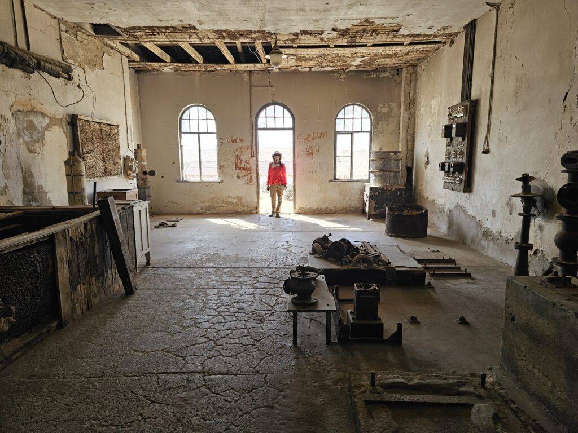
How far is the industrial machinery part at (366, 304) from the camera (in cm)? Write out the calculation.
Endpoints: (366, 283), (366, 321)
True size ≈ 33.9 cm
Apparent size = 321 - 283 = 38 px
Focal length ≈ 350 px
Distance = focal length × true size / apparent size = 350 × 33.9 / 38 = 312.2 cm
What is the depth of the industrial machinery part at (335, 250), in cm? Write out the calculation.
Endpoints: (323, 254), (347, 254)
True size ≈ 31.5 cm
Apparent size = 347 - 323 = 24 px
Distance = focal length × true size / apparent size = 350 × 31.5 / 24 = 459.4 cm
